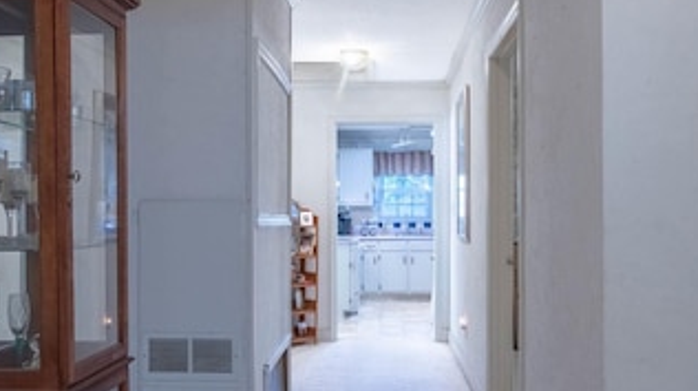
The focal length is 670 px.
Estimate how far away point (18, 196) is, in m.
1.73
